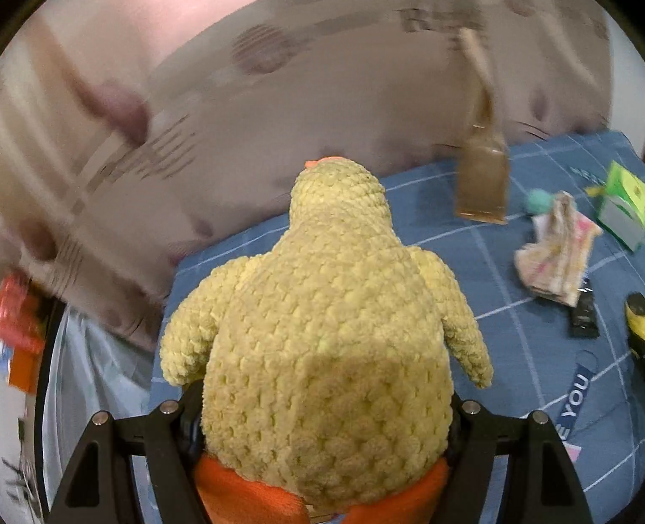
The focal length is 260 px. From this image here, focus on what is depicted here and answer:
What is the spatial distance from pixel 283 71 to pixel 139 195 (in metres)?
0.34

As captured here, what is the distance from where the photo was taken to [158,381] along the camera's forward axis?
36.9cm

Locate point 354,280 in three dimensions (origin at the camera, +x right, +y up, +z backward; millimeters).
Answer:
(10, -6, -80)

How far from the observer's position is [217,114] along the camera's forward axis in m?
0.32

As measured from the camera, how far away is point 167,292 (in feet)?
1.92

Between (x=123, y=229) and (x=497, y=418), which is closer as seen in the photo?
(x=497, y=418)

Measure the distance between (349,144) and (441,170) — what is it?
0.16 metres

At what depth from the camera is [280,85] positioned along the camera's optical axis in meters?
0.31

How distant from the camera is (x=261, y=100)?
0.32 m

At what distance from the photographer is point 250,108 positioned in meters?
0.33

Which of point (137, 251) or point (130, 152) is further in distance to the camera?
point (137, 251)

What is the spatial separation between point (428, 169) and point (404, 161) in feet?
0.15

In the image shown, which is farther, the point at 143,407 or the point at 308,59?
the point at 143,407

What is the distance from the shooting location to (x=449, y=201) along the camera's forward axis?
354mm

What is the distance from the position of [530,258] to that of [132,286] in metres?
0.87

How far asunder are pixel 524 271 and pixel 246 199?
450 mm

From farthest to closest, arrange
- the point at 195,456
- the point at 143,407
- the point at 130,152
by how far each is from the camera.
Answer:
the point at 143,407
the point at 130,152
the point at 195,456

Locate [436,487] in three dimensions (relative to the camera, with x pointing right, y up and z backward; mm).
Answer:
(31, -59, -44)

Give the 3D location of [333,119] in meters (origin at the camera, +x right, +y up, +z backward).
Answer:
(0.018, 0.222, -0.363)

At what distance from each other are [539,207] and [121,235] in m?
0.76

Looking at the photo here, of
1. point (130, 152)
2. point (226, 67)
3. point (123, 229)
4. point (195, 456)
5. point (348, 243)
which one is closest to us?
point (195, 456)

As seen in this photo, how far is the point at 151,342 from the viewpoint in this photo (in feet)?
2.08

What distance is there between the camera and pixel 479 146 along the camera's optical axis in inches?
9.15
